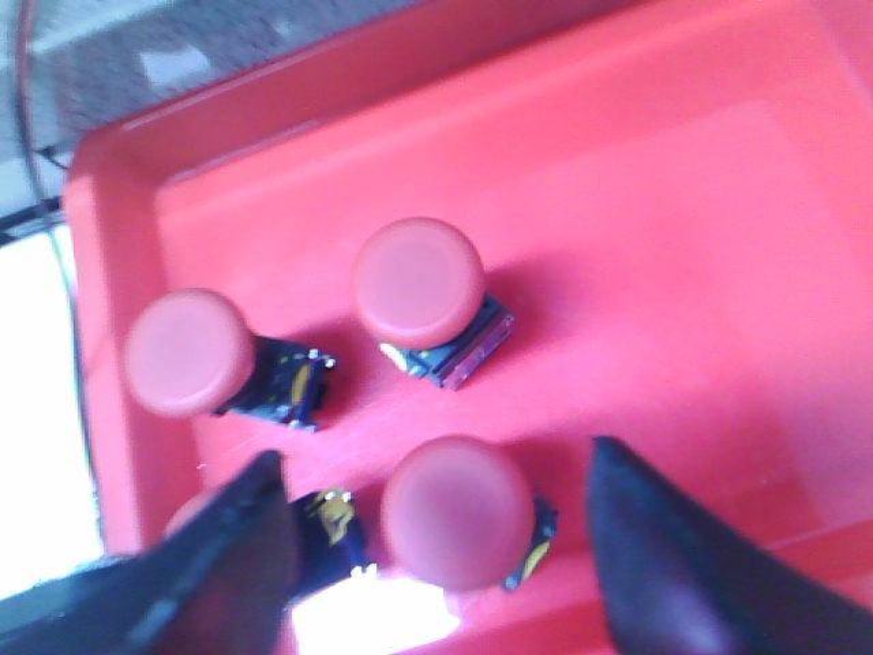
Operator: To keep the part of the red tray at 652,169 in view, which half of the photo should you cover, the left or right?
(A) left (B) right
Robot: (A) left
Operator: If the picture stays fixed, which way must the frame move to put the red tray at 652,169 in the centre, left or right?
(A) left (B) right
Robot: (B) right
